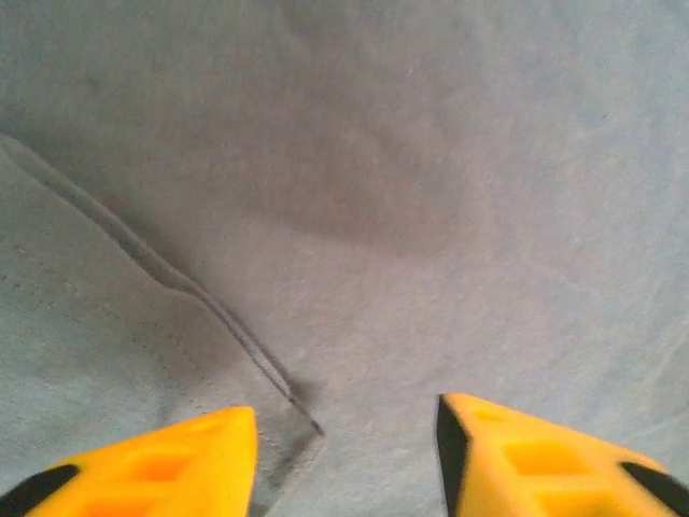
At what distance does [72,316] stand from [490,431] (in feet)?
0.30

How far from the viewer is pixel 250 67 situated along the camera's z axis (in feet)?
0.31

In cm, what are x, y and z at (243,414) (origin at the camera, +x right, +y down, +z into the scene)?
(-2.0, 3.2, 8.7)

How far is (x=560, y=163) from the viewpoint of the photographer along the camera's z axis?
0.455ft

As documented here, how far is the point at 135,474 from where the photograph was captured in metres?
0.07

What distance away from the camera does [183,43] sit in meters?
0.09

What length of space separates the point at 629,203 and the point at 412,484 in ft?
0.44

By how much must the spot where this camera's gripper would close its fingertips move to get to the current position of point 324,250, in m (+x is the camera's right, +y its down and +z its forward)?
(-0.005, -0.037, 0.022)

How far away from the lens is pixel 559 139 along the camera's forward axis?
136 millimetres

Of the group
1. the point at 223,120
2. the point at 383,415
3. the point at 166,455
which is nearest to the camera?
the point at 166,455

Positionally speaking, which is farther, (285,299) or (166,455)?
(285,299)

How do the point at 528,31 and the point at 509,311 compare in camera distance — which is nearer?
the point at 528,31

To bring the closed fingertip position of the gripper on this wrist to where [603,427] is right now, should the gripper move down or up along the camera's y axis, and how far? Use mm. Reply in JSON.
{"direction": "down", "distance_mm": 44}

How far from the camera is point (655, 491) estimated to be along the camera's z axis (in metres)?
0.06

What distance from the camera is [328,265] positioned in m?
0.12

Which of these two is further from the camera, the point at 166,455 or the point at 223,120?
the point at 223,120

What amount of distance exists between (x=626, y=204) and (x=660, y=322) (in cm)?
7.0

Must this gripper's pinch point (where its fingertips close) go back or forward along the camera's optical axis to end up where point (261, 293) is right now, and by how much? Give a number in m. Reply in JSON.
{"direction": "forward", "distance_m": 0.019}

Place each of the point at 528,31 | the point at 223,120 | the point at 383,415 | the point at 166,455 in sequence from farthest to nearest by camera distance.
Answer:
the point at 383,415 > the point at 528,31 > the point at 223,120 > the point at 166,455

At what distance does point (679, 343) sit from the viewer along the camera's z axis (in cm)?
20.1

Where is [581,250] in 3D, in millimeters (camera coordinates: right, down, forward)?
(89, -3, 155)

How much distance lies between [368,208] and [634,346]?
152 millimetres

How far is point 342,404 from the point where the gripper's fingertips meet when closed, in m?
0.04

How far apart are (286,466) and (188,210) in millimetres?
86

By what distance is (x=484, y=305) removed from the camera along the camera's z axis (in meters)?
0.14

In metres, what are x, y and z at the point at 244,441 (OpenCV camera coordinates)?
(-0.019, 0.037, 0.086)

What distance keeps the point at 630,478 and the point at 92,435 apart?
0.12 m
